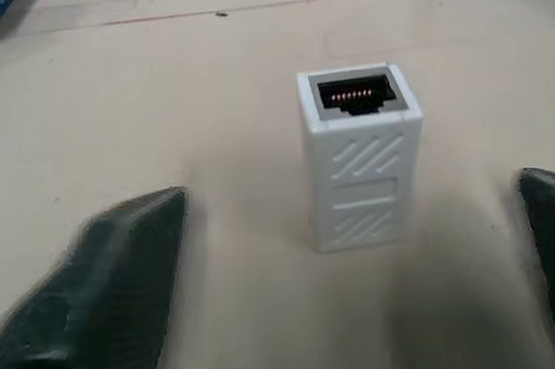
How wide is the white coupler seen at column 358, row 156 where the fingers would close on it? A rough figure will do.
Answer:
around 2 centimeters
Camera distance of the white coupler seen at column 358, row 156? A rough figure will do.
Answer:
around 9 centimeters
